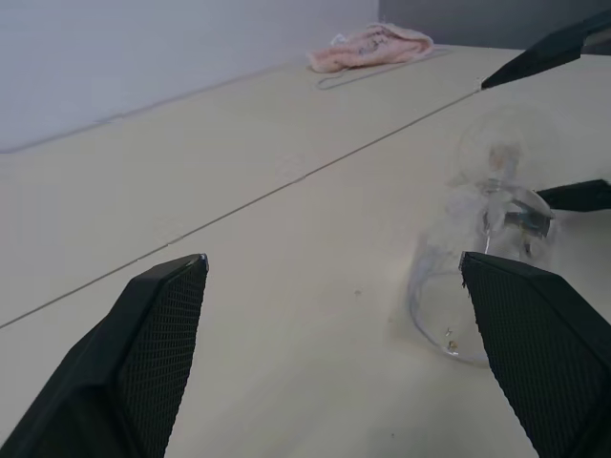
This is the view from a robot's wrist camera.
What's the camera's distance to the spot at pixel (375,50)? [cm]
Maybe 73.1 cm.
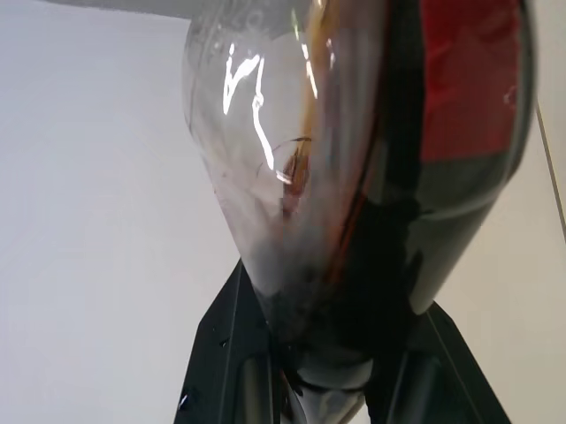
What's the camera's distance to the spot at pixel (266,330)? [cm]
Maybe 6.5 cm.
